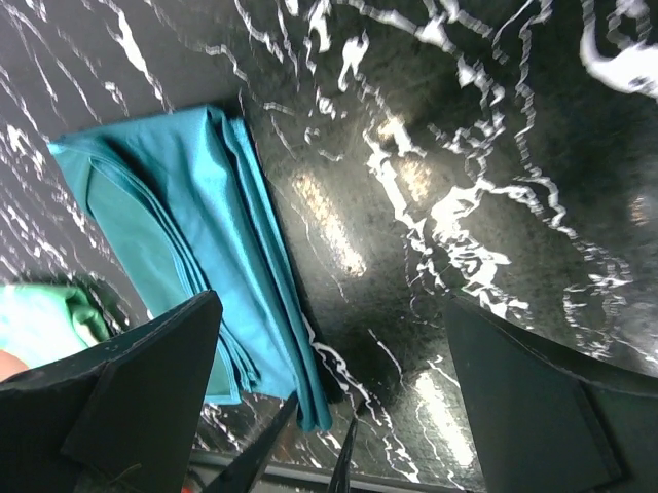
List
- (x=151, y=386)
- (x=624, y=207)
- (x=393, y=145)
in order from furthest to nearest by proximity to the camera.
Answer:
1. (x=393, y=145)
2. (x=624, y=207)
3. (x=151, y=386)

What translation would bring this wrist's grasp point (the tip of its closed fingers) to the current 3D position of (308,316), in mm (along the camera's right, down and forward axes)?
(-14, 25, 121)

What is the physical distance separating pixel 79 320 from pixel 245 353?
0.707 ft

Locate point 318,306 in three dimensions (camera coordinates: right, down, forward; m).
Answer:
(-0.010, 0.036, 0.261)

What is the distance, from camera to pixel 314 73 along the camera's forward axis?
180 millimetres

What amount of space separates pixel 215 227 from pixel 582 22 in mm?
209

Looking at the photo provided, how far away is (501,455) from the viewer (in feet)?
0.329

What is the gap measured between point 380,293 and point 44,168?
12.05 inches

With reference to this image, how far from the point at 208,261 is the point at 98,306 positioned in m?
0.229

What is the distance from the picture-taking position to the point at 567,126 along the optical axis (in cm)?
14.5

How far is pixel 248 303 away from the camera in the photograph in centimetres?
28.8

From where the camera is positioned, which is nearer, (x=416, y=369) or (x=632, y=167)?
(x=632, y=167)

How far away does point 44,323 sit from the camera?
0.462 meters

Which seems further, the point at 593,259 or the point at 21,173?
the point at 21,173

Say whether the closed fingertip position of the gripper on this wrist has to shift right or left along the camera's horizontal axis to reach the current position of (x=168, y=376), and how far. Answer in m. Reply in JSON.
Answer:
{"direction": "left", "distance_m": 0.042}

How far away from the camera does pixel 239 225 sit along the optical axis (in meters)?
0.230

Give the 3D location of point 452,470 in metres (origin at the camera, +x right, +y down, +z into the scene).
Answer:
(0.085, 0.156, 0.283)

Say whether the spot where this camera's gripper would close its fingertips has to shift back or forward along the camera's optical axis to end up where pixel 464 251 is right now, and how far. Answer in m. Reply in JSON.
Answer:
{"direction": "forward", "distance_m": 0.041}

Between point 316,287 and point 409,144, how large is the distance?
0.367ft

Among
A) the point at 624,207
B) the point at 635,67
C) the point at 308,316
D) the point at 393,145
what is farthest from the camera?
the point at 308,316

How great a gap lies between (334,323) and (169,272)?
0.457ft

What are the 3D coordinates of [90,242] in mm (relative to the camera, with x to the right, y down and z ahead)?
(-222, -7, 366)

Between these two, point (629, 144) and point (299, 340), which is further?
point (299, 340)

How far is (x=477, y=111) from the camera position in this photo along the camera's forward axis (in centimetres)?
15.6

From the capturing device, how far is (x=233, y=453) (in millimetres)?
465

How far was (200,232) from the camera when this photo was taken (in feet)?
0.892

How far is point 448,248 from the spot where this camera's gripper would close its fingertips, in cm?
7.5
